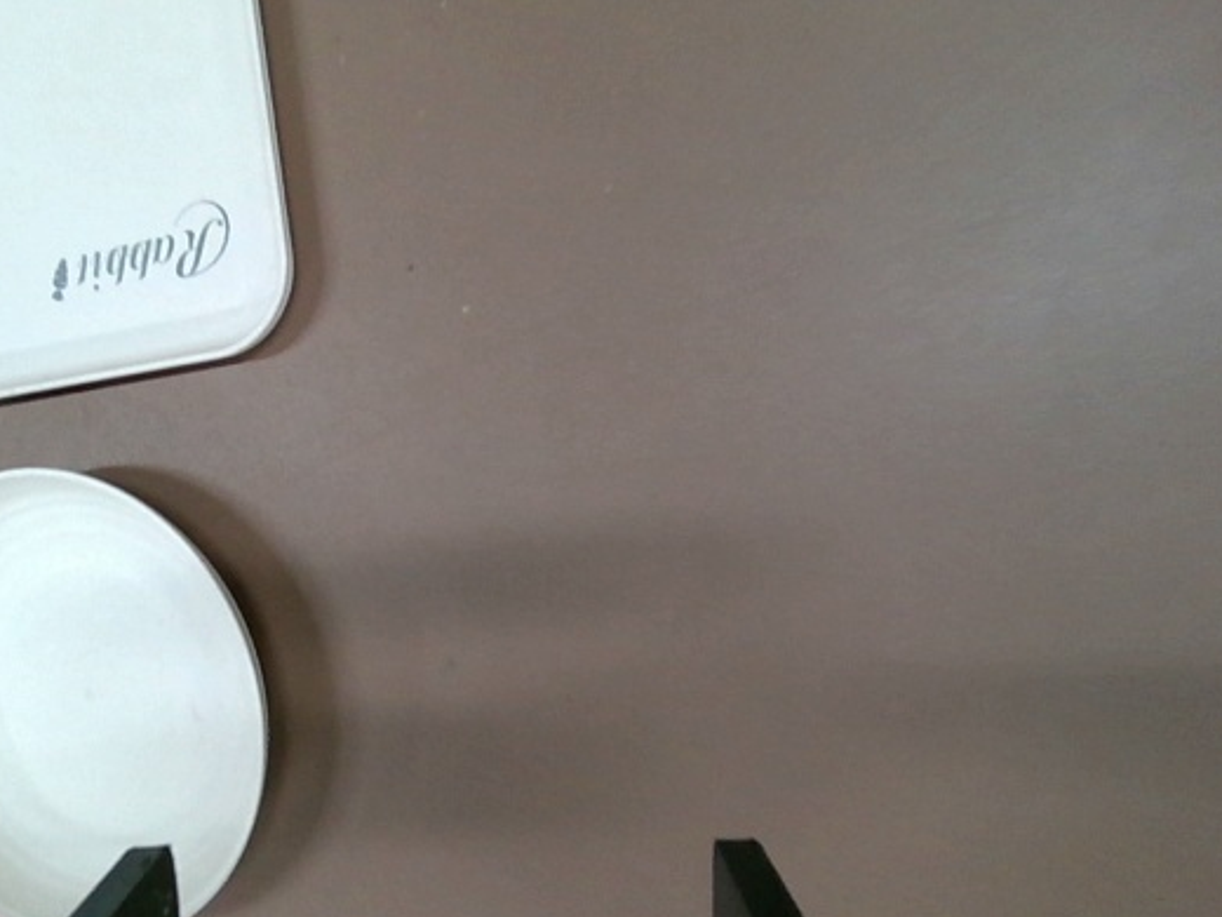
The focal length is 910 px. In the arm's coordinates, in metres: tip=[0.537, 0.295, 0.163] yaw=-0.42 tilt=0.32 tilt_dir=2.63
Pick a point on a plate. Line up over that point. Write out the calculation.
Plate: at (64, 687)
Going straight down, the gripper lands at: (617, 655)
Error right in the picture ≈ -0.239 m
Error up in the picture ≈ -0.027 m
Picture right, in the arm's axes = (cos(yaw), sin(yaw)) = (cos(-0.42), sin(-0.42)) = (0.913, -0.408)
Picture up, in the arm's axes = (-sin(yaw), cos(yaw)) = (0.408, 0.913)
Move = error right × picture right + error up × picture up = -0.239 × (0.913, -0.408) + (-0.027) × (0.408, 0.913) = (-0.229, 0.073) m
Target = tip + move = (0.537, 0.295) + (-0.229, 0.073) = (0.308, 0.368) m
Distance to move = √((-0.229)² + 0.073²) = 0.240 m
Lined up already (within 0.02 m)? 0.240 ≥ 0.02, so no
